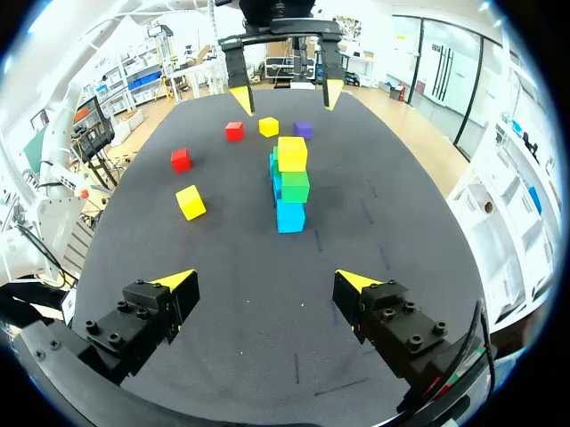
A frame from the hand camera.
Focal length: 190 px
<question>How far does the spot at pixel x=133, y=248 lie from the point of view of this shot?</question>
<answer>0.21 meters</answer>
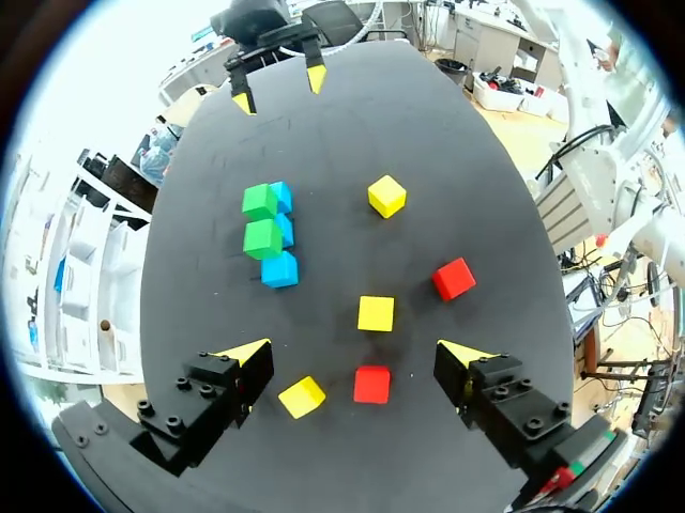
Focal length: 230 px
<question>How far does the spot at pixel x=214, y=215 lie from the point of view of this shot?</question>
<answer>0.30 meters</answer>
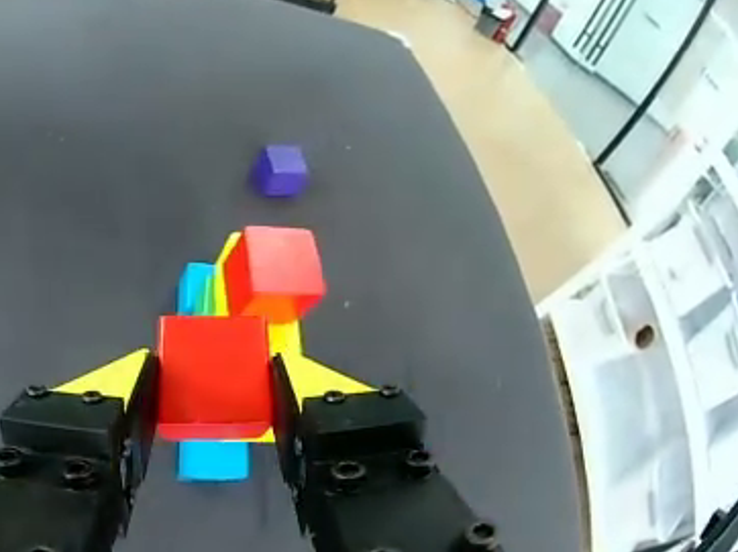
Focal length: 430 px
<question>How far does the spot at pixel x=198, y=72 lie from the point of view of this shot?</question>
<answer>0.37 meters</answer>
